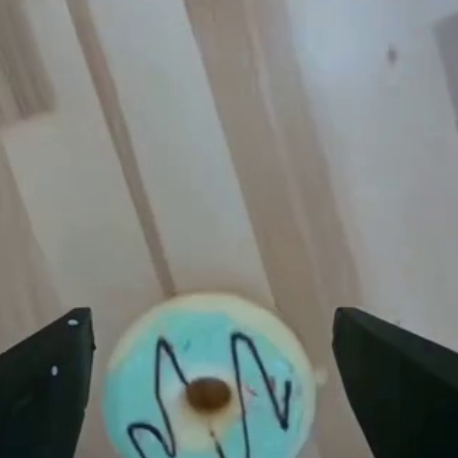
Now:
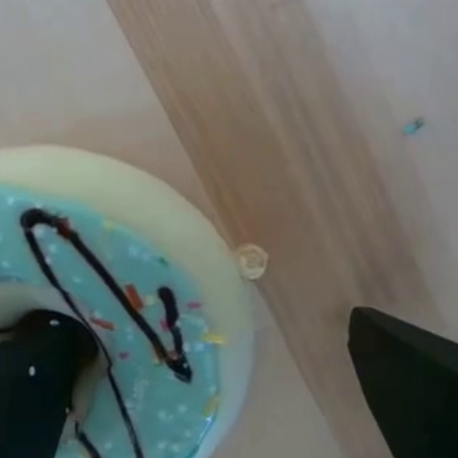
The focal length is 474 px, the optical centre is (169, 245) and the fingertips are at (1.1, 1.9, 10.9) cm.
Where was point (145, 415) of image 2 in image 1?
[258, 444]
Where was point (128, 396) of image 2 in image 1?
[251, 432]
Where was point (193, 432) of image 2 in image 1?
[280, 457]
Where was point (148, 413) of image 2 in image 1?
[259, 443]
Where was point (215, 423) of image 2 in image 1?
[291, 453]
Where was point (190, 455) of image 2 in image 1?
out of view
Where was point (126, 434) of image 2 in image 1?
[245, 452]
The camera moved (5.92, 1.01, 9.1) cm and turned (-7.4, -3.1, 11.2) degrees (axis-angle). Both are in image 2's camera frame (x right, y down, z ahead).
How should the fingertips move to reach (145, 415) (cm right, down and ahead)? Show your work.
Match in image 1: (258, 444)
Lens distortion: small
With the camera's turn undone = (258, 444) rotated by (7.4, 3.1, -11.2) degrees = (311, 355)
Disparity in x = 311 − 145 = 166 px
Pixels from centre = 311 − 169 = 142 px
Depth = (focal length × move right − pixels from centre × move ahead) ÷ disparity = (474 × 5.92 − 142 × 9.1) ÷ 166 = (2806.08 − 1292.2) ÷ 166 = 1513.88 ÷ 166 = 9.1 cm
Right of the camera = (x − centre x) × depth ÷ focal length = (145 − 169) × 9.1 ÷ 474 = -0.5 cm
Down from the camera = (y − centre y) × depth ÷ focal length = (415 − 245) × 9.1 ÷ 474 = 3.3 cm
From the fingertips = (right, down, depth) − fingertips = (-0.5, 3.3, 9.1) − (1.1, 1.9, 10.9) = (-1.6, 1.4, -1.8) cm
Would closing now pinch that exact spot? yes
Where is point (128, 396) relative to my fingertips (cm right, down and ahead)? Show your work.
Match in image 1: (251, 432)
Lens distortion: small
With the camera's turn undone = (251, 432) rotated by (7.4, 3.1, -11.2) degrees = (302, 345)
Disparity in x = 302 − 128 = 174 px
Pixels from centre = 302 − 169 = 133 px
Depth = (focal length × move right − pixels from centre × move ahead) ÷ disparity = (474 × 5.92 − 133 × 9.1) ÷ 174 = (2806.08 − 1210.3) ÷ 174 = 1595.78 ÷ 174 = 9.2 cm
Right of the camera = (x − centre x) × depth ÷ focal length = (128 − 169) × 9.2 ÷ 474 = -0.8 cm
Down from the camera = (y − centre y) × depth ÷ focal length = (396 − 245) × 9.2 ÷ 474 = 2.9 cm
From the fingertips = (right, down, depth) − fingertips = (-0.8, 2.9, 9.2) − (1.1, 1.9, 10.9) = (-1.9, 1.0, -1.7) cm
Would closing now pinch that exact spot? yes
